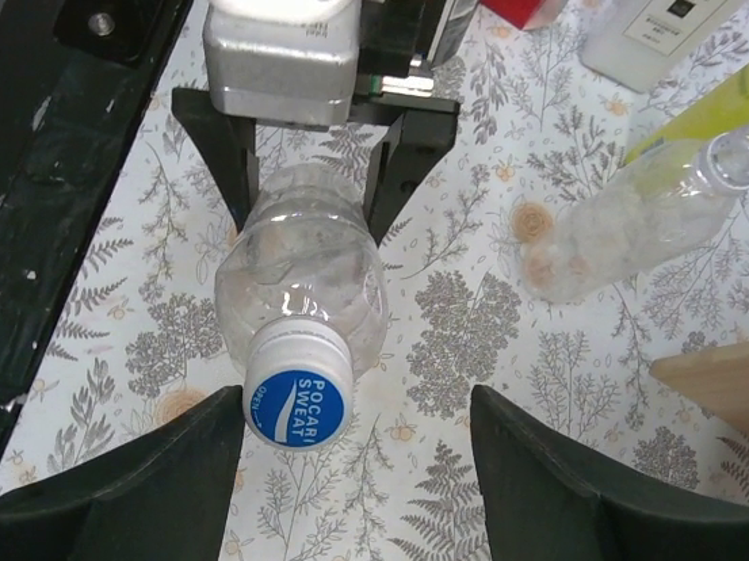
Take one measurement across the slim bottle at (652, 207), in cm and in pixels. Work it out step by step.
True span ≈ 6.0 cm
Opposite edges: (631, 165), (676, 255)
Apparent span = sqrt((676 - 631)^2 + (255 - 165)^2) = 101 px
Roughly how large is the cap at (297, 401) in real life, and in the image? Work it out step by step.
True span ≈ 3.7 cm
Opposite edges: (297, 317), (297, 450)
Apparent span = 450 - 317 = 133 px
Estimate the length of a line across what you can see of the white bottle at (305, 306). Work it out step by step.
True span ≈ 5.6 cm
Opposite edges: (223, 330), (383, 285)
Apparent span = sqrt((383 - 223)^2 + (330 - 285)^2) = 166 px
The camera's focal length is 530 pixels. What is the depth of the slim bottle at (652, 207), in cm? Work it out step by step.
Distance = focal length * true span / apparent span = 530 * 6.0 / 101 = 31.5 cm
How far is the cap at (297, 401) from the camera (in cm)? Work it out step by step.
Distance = focal length * true span / apparent span = 530 * 3.7 / 133 = 14.7 cm
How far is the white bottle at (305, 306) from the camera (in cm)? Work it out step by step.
Distance = focal length * true span / apparent span = 530 * 5.6 / 166 = 17.9 cm
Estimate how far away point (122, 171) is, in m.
0.411
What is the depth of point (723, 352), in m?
0.380
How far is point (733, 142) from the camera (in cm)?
25.8
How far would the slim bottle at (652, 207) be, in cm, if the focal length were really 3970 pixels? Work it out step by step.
Distance = focal length * true span / apparent span = 3970 * 6.0 / 101 = 235.8 cm
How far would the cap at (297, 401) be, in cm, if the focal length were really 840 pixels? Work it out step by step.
Distance = focal length * true span / apparent span = 840 * 3.7 / 133 = 23.4 cm
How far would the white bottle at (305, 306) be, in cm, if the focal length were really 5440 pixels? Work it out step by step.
Distance = focal length * true span / apparent span = 5440 * 5.6 / 166 = 183.5 cm
